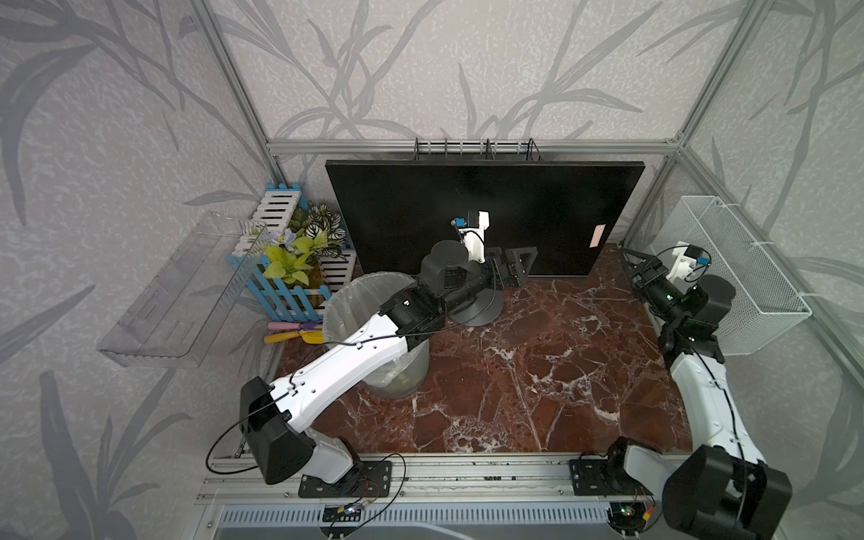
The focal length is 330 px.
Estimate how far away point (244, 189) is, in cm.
90.2
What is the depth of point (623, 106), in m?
0.898
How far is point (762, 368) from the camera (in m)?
0.727
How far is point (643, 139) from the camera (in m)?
0.973
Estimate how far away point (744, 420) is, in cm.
77.6
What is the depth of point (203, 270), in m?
0.750
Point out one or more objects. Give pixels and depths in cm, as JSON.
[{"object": "pink sticky note right side", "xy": [595, 242], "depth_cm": 79.6}, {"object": "green artificial plant", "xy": [312, 227], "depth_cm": 86.9}, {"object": "blue white picket planter", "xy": [275, 211], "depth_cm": 93.8}, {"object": "black wire rack behind monitor", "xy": [422, 147], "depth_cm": 95.8}, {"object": "clear plastic tray", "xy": [179, 316], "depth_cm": 69.3}]
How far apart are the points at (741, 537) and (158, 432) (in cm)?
94.9
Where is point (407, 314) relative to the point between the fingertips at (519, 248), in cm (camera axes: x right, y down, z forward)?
-19.6, 11.1, -14.3
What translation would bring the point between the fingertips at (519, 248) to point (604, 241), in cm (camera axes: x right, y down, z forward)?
23.4, -2.5, 15.1
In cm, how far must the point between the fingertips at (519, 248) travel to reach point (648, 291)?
28.0
